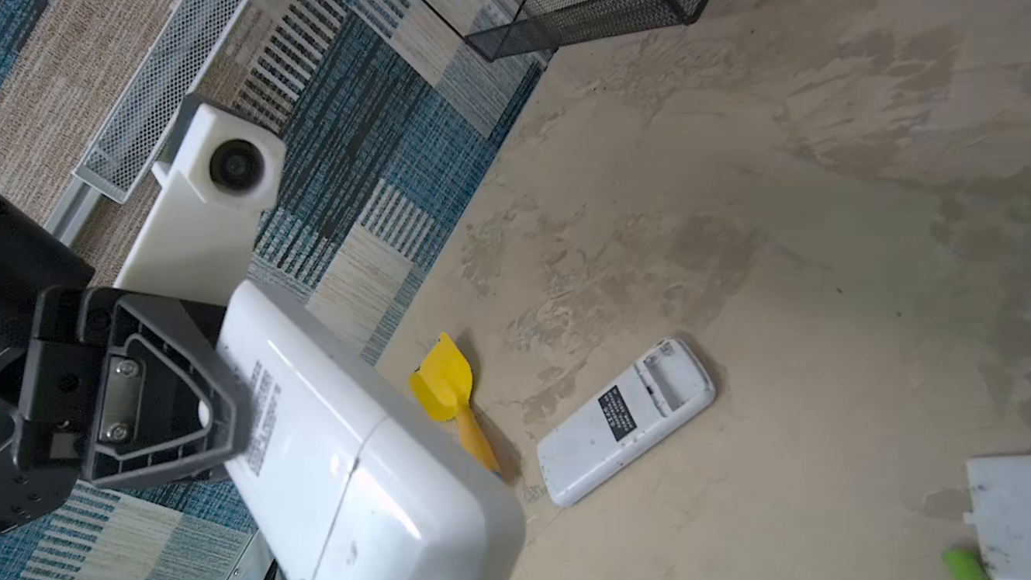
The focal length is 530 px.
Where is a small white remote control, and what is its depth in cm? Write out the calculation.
Position in the image: (662, 392)
Opposite edges: (545, 482), (699, 361)
Size in pixels = sqrt((699 - 545)^2 + (482 - 361)^2) = 196 px
True size ≈ 13.2 cm
Depth = focal length * true size / size in pixels = 530 * 13.2 / 196 = 35.7 cm
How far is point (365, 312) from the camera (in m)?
0.791
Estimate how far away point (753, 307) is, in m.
0.341
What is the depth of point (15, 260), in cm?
23.6
